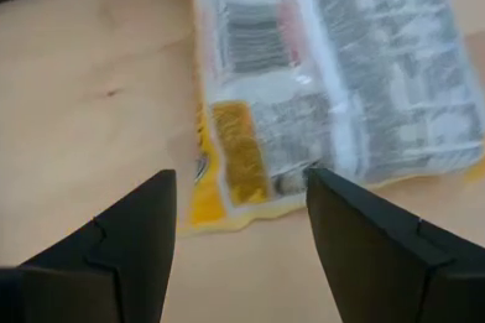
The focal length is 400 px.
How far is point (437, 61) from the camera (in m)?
0.14
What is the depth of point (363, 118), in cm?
13.3
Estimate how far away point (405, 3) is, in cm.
14.9
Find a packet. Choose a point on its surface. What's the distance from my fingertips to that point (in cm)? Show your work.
Where the fingertips would meet: at (248, 188), depth ≈ 11.0 cm
Packet: at (339, 89), depth ≈ 13.6 cm
Forward = object depth − fingertip depth = 13.6 − 11.0 = 2.6 cm
Right of the fingertips ≈ 3.3 cm
Down from the fingertips ≈ -2.9 cm
Straight-line distance = √(forward² + right² + down²) = √(2.6² + 3.3² + (-2.9)²) = 5.1 cm
